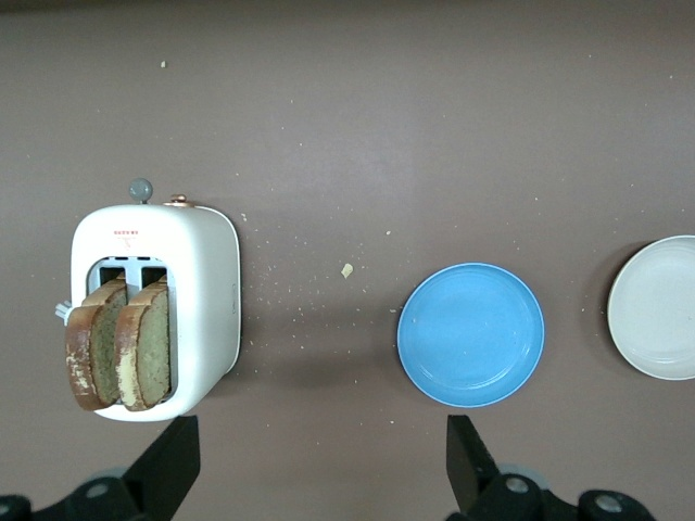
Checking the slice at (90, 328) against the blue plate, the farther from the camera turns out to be the blue plate.
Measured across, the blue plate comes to 7.7 inches.
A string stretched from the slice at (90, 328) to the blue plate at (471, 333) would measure 17.7 inches.
